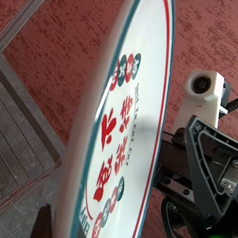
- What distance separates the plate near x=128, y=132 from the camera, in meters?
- approximately 0.196 meters
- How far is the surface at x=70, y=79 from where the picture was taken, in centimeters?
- approximately 75.5 centimeters
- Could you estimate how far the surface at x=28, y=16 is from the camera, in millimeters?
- approximately 753 millimeters
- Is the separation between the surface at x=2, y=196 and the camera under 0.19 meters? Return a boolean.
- false
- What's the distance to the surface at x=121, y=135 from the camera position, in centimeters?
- approximately 17.9 centimeters
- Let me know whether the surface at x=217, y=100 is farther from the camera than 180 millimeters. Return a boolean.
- true
